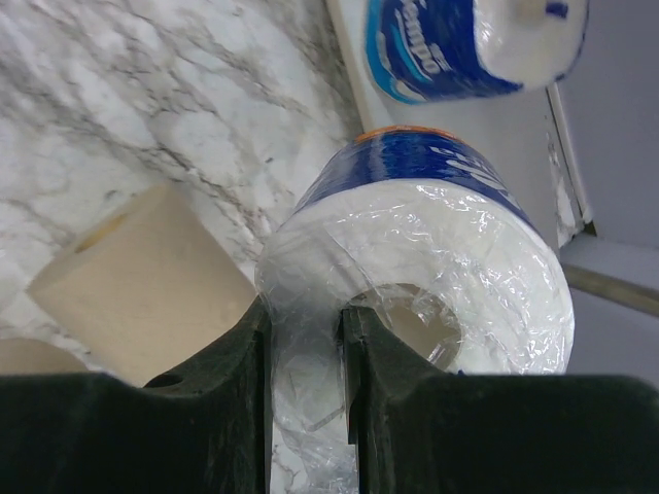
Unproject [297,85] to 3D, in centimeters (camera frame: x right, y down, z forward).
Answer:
(-3.1, -14.5, 35.9)

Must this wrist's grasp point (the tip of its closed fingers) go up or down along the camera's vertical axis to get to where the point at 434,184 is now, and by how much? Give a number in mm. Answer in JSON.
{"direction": "up", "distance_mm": 37}

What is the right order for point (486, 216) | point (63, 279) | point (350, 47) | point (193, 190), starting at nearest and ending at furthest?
1. point (486, 216)
2. point (63, 279)
3. point (350, 47)
4. point (193, 190)

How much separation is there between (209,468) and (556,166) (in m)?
0.588

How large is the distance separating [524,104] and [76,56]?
386 mm

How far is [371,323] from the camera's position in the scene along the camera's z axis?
0.108 metres

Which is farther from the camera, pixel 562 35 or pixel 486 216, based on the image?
pixel 562 35

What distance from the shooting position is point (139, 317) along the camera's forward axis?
24.7 cm

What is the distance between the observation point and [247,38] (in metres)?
0.331

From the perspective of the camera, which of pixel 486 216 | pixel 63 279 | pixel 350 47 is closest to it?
pixel 486 216

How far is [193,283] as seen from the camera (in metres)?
0.258

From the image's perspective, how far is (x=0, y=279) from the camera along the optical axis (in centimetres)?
29.6

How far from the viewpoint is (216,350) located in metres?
0.090

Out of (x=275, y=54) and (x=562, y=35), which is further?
(x=275, y=54)

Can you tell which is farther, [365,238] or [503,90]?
[503,90]

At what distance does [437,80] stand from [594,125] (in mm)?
355

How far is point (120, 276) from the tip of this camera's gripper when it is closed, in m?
0.145

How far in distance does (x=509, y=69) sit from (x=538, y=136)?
0.697 ft

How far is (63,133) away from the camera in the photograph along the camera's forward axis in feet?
0.957

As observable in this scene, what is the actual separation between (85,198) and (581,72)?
0.535 metres

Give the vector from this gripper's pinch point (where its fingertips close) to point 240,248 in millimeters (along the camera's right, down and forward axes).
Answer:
(-77, -19, 223)

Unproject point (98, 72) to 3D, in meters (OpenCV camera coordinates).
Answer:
(-0.170, -0.128, 0.292)

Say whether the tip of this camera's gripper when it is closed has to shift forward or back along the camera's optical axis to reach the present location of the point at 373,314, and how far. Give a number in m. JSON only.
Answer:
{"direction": "back", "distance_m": 0.033}

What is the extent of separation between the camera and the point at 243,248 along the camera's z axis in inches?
14.68

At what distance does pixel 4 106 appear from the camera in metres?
0.274

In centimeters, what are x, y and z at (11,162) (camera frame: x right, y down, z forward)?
(-22.5, -6.1, 28.2)

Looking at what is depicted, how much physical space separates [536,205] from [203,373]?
0.448 metres
